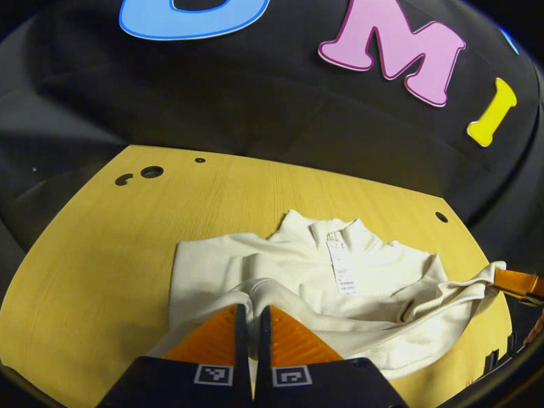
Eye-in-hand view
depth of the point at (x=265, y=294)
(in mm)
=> 139
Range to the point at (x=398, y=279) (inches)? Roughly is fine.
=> 13
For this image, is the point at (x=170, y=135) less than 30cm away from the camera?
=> no
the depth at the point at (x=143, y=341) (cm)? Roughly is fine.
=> 17
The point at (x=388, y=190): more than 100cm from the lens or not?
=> no
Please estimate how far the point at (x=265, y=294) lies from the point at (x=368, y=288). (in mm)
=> 240
